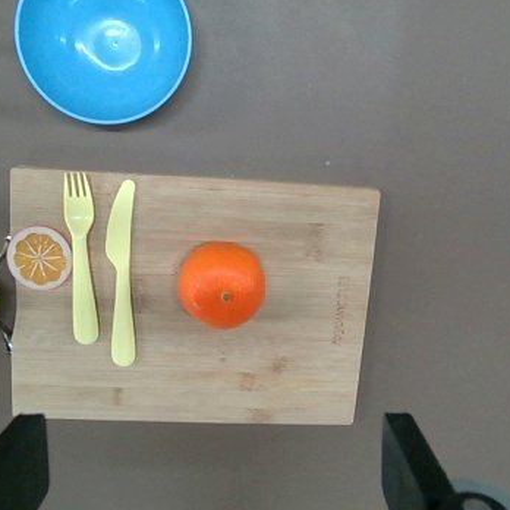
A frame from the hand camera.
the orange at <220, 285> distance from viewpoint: 47.0 centimetres.
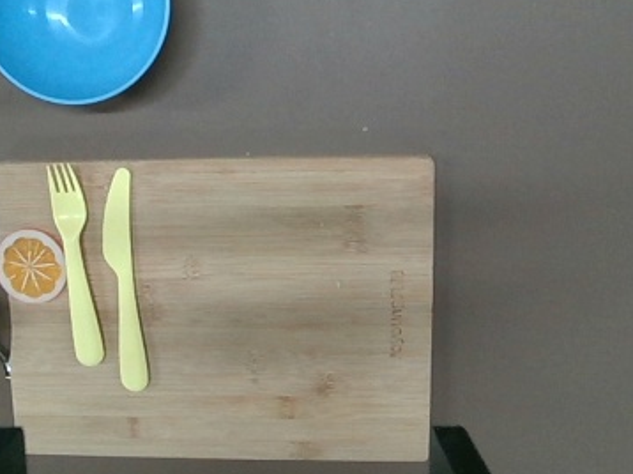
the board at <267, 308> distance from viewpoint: 52.0 centimetres.
